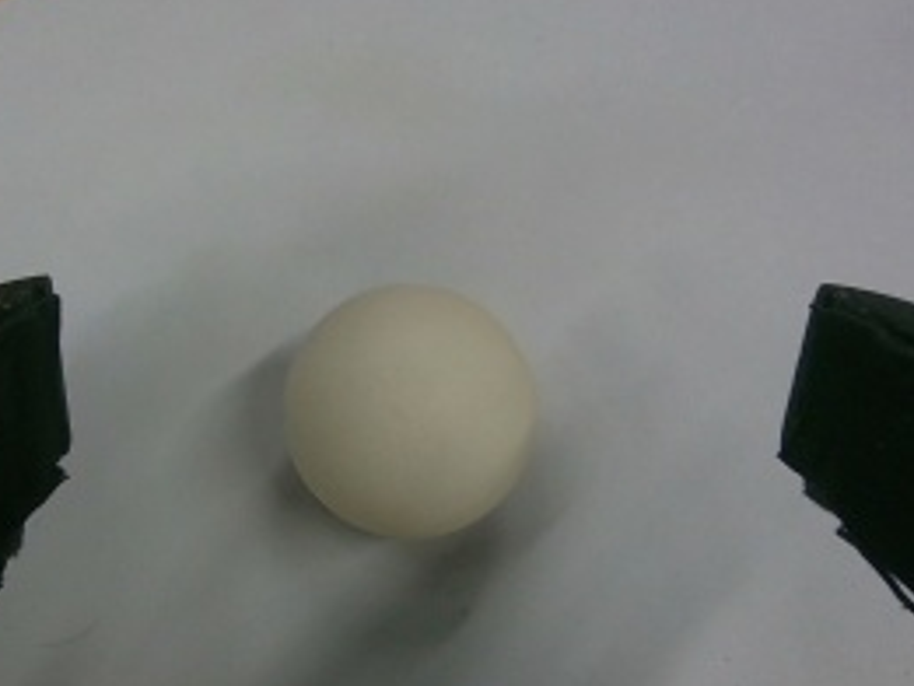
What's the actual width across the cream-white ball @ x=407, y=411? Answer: approx. 38 millimeters
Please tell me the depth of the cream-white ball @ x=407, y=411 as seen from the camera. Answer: approx. 107 millimeters
